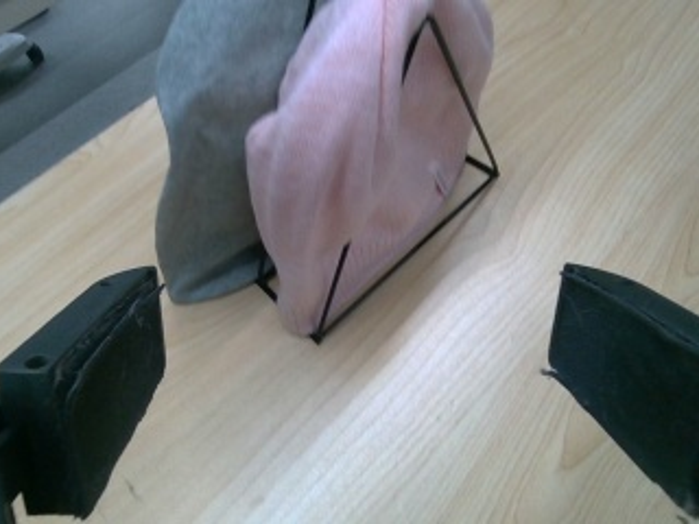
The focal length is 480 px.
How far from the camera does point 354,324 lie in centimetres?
32.0

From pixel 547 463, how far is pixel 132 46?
5.708 ft

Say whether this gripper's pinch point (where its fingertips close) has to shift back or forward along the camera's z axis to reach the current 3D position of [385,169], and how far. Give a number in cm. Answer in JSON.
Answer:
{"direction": "forward", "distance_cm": 9.3}

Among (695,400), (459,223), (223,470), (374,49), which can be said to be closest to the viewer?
(695,400)

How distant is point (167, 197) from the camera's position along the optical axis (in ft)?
0.84

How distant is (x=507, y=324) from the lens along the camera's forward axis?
0.31 metres

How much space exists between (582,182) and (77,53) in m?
1.75

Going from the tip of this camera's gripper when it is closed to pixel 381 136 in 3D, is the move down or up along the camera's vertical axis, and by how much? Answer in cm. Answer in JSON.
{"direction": "up", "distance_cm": 5.8}

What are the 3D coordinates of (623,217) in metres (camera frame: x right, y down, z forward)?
(0.187, -0.031, 0.342)

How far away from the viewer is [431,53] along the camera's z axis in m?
0.22

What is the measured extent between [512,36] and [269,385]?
15.35 inches

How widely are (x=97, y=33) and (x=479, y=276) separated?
1.80m

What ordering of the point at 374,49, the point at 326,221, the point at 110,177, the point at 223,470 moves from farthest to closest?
1. the point at 110,177
2. the point at 223,470
3. the point at 326,221
4. the point at 374,49

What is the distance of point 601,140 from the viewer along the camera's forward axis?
37.8 centimetres

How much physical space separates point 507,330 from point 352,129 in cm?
18.5

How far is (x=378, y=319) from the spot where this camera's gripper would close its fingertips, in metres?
0.21

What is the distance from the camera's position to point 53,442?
5.9 cm

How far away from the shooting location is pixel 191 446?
28.5 centimetres

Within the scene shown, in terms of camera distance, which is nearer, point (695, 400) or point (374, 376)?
point (695, 400)

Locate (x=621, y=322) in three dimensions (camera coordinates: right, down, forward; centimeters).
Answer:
(4.4, 1.0, 8.1)

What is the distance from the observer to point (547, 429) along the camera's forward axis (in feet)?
0.91

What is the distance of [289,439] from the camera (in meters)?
0.28

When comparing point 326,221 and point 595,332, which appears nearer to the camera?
point 595,332

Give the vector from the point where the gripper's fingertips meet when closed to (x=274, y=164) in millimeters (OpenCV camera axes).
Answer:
(-31, -49, 85)

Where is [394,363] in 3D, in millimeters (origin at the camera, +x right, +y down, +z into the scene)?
(27, 64, 304)

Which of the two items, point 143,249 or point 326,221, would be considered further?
point 143,249

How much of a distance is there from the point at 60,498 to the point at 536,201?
1.151ft
